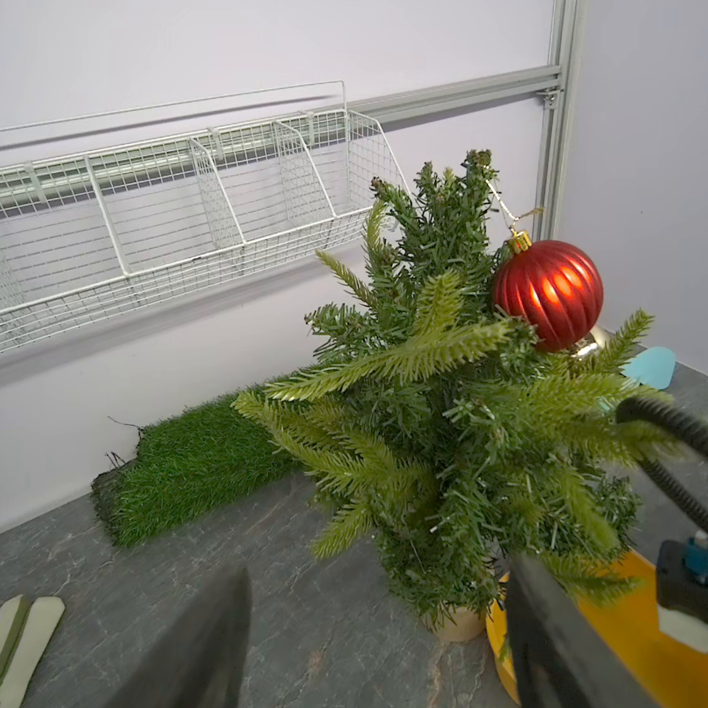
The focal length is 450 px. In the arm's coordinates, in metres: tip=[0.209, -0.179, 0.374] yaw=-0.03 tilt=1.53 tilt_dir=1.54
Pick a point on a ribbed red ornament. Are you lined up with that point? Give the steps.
Ribbed red ornament: pixel (546, 293)
Spot straight below the gripper: below the image
Error right in the image ~ 0.090 m
Error up in the image ~ 0.146 m
Image right, in the arm's axes = (cos(yaw), sin(yaw)) = (cos(-0.03), sin(-0.03)) = (1.000, -0.030)
Image up, in the arm's axes = (-sin(yaw), cos(yaw)) = (0.030, 1.000)
Move = error right * image right + error up * image up = 0.090 * (1.000, -0.030) + 0.146 * (0.030, 1.000) = (0.094, 0.143) m
Target = tip + move = (0.209, -0.179) + (0.094, 0.143) = (0.303, -0.036) m
Length of the move = sqrt(0.094**2 + 0.143**2) = 0.171 m
Lined up (within 0.02 m)? 0.171 >= 0.02, so no
